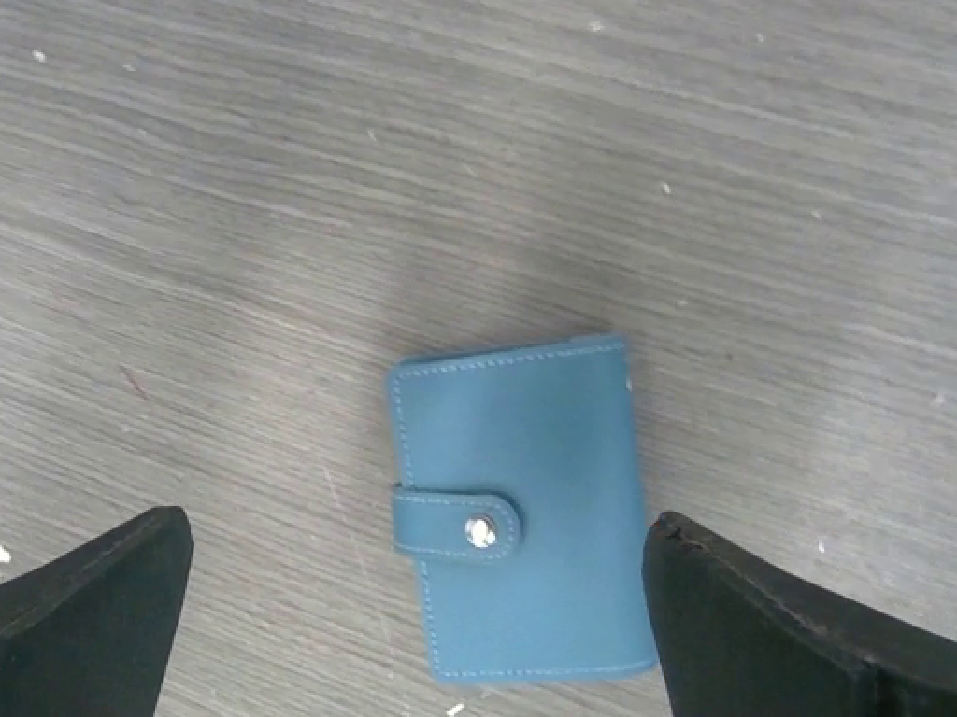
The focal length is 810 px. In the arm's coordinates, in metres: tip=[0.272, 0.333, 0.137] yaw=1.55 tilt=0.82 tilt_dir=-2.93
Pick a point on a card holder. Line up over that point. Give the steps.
Card holder: at (520, 520)
Going straight down, the gripper lands at: (493, 465)
Gap right in the picture ≈ 0.008 m
Gap up in the picture ≈ -0.017 m
Picture right, in the arm's axes = (cos(yaw), sin(yaw)) = (cos(1.55), sin(1.55)) = (0.021, 1.000)
Picture up, in the arm's axes = (-sin(yaw), cos(yaw)) = (-1.000, 0.021)
Move = gap right × picture right + gap up × picture up = 0.008 × (0.021, 1.000) + (-0.017) × (-1.000, 0.021) = (0.017, 0.008) m
Target = tip + move = (0.272, 0.333) + (0.017, 0.008) = (0.289, 0.341) m
Distance to move = √(0.017² + 0.008²) = 0.019 m
Lined up before moving (within 0.02 m)? 0.019 < 0.02, so yes
